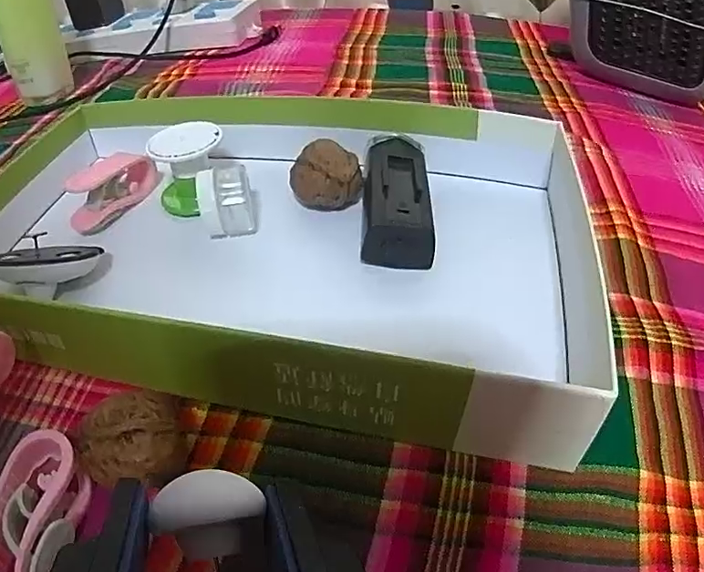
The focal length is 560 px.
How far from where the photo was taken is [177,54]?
1.402 feet

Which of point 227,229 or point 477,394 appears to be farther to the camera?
point 227,229

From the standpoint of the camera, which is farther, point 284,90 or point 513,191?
point 284,90

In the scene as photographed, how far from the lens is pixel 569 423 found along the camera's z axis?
13.1 cm

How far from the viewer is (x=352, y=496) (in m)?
0.14

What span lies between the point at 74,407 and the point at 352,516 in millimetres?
96

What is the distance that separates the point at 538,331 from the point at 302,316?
0.268 feet

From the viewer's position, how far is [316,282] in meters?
0.20

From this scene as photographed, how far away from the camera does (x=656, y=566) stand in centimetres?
12.3

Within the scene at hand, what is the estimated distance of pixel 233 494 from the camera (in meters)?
0.10

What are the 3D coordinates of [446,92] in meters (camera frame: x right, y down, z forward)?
(0.064, -0.120, 0.336)

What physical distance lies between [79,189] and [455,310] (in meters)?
0.16

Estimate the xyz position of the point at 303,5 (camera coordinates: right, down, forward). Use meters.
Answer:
(-0.034, -0.294, 0.538)

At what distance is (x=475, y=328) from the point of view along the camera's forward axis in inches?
7.33

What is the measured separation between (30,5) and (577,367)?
1.347 ft

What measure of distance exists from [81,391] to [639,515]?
178mm

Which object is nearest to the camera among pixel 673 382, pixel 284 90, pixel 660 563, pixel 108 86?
pixel 660 563

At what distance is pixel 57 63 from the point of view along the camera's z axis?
36.5 centimetres

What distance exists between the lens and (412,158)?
0.22m

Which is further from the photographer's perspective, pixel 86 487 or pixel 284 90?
pixel 284 90

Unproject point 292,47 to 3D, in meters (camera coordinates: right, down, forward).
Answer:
(-0.037, -0.188, 0.415)

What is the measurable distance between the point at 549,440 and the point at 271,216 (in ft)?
0.48

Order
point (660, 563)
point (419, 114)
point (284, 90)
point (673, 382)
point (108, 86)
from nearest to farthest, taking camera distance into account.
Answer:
point (660, 563)
point (673, 382)
point (419, 114)
point (284, 90)
point (108, 86)
